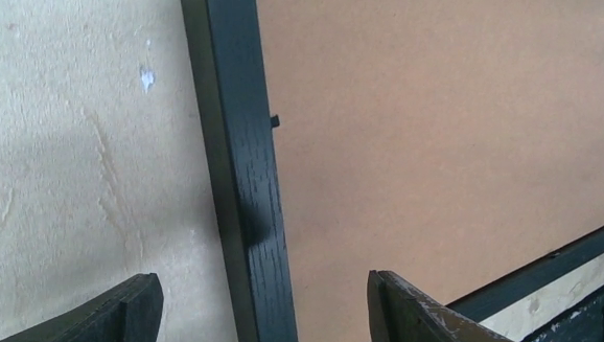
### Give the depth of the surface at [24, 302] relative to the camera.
15 cm.

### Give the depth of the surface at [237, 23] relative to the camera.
16 cm.

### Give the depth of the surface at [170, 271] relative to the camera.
18 cm.

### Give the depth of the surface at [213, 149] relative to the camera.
17 cm.

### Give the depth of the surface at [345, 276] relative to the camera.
21 cm.

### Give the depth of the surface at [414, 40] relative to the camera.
21 cm.

